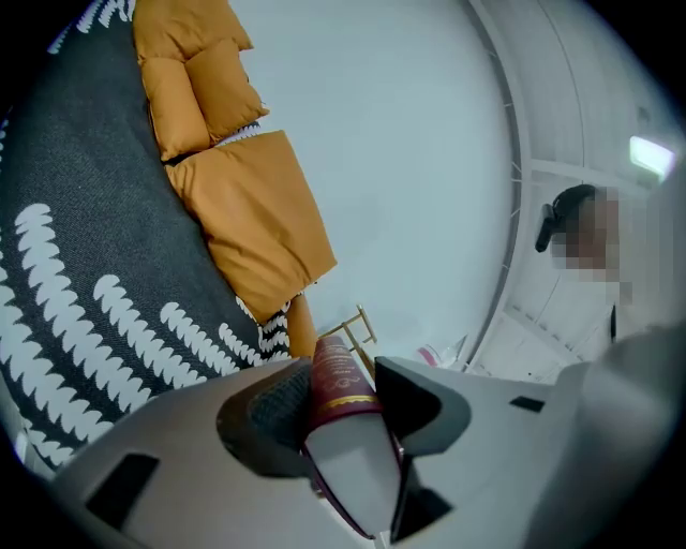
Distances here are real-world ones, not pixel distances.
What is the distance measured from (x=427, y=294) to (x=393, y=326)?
1.201 feet

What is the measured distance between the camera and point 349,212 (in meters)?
0.729

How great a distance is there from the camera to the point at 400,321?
120.0 centimetres

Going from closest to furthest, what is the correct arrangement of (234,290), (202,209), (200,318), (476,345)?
(200,318), (202,209), (234,290), (476,345)

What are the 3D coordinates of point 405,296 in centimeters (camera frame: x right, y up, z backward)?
(45.2, -15.5, -110.1)

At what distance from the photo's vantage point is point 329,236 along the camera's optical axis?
0.744 meters

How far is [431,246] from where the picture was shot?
3.264 ft

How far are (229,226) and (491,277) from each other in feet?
8.215

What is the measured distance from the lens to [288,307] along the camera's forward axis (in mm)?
591

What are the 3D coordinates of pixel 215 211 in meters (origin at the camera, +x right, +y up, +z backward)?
(-0.315, 0.157, -0.327)

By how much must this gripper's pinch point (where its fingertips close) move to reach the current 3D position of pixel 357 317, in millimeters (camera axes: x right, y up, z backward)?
(78, -193, -786)

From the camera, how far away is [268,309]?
462 millimetres

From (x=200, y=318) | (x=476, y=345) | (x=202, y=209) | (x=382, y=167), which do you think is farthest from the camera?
(x=476, y=345)

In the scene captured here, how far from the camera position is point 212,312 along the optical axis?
0.278 meters

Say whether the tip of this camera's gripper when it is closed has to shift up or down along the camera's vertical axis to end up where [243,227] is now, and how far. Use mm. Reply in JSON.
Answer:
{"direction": "up", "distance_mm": 179}

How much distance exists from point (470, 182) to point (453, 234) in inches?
16.06

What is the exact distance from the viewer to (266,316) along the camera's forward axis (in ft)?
1.520

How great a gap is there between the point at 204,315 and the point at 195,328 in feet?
0.130

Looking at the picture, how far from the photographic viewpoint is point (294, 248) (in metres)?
0.499

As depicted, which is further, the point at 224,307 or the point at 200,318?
the point at 224,307

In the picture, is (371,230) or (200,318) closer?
(200,318)

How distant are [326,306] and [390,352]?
34.35 inches

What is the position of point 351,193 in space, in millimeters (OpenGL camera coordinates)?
(40, 372, -691)

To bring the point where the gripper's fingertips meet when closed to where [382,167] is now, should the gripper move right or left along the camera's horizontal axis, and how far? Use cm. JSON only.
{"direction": "right", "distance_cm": 18.3}

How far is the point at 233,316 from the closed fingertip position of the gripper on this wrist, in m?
0.357

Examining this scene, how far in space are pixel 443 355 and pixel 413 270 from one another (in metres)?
0.734

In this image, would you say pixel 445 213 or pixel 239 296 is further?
pixel 445 213
